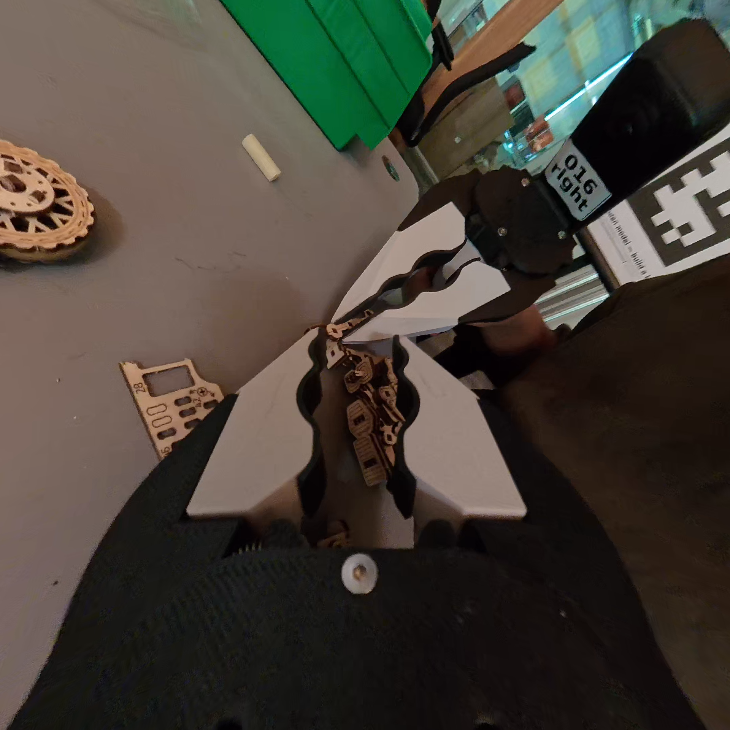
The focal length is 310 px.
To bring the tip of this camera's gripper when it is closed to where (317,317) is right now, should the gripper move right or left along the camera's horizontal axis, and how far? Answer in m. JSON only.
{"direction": "left", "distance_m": 0.030}

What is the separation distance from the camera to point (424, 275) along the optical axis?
0.235 metres

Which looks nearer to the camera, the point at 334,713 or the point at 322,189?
the point at 334,713

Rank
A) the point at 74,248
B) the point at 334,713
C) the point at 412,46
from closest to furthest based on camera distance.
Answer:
the point at 334,713 < the point at 74,248 < the point at 412,46

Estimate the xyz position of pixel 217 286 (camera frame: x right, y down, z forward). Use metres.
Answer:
(-0.069, -0.037, 0.144)

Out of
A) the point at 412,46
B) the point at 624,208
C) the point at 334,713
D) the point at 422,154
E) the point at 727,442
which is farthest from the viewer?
the point at 422,154

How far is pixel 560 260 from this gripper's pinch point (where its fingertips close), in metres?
0.131

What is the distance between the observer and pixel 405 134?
173.1 centimetres

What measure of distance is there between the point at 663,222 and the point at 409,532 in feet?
2.407

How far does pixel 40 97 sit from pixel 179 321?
0.310 feet

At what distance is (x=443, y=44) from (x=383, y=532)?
2141 mm

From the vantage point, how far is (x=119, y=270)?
115 mm

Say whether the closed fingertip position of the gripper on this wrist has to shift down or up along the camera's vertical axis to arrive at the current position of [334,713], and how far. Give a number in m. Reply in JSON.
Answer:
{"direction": "down", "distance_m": 0.057}

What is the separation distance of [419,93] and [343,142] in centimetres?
189.2

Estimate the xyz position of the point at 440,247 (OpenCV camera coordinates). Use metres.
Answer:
(0.043, -0.067, 0.174)

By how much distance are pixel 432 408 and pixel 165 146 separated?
177mm

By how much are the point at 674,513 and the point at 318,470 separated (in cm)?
20.1

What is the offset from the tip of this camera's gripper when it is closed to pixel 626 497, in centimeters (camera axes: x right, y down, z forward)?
(15.0, 9.0, 2.3)

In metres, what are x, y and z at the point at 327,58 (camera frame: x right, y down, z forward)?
(-0.029, -0.238, 0.238)

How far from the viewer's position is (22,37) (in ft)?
0.383

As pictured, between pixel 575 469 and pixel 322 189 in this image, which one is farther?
pixel 322 189

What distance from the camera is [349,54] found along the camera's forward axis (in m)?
0.233

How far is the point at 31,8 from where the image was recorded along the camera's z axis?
0.403 feet

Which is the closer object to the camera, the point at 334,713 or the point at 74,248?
the point at 334,713

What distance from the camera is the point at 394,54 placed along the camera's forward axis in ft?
0.747

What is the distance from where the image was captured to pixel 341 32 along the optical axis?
224 millimetres

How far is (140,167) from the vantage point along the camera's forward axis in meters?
0.135
